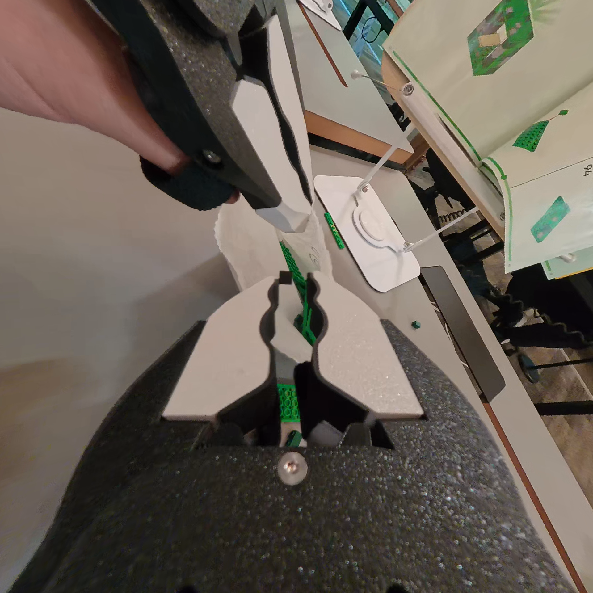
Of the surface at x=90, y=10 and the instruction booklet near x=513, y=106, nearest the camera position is the surface at x=90, y=10.
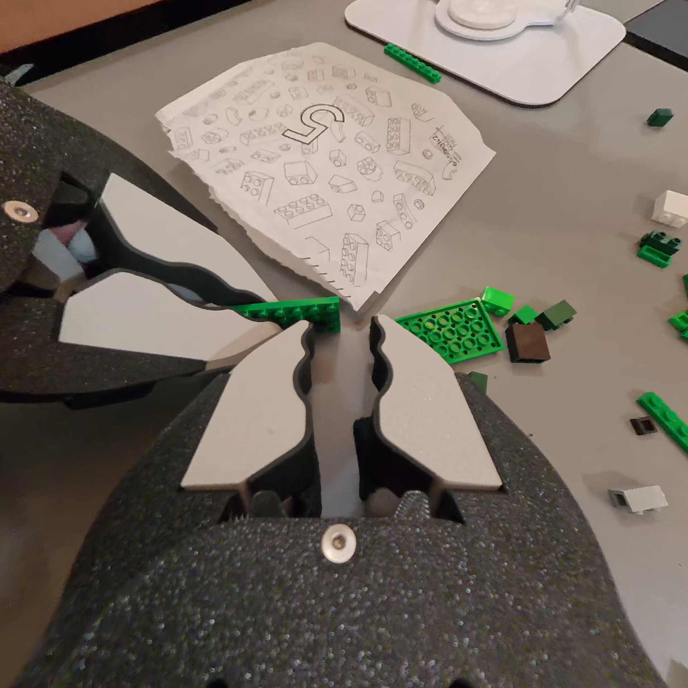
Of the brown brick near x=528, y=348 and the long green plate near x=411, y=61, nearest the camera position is the brown brick.
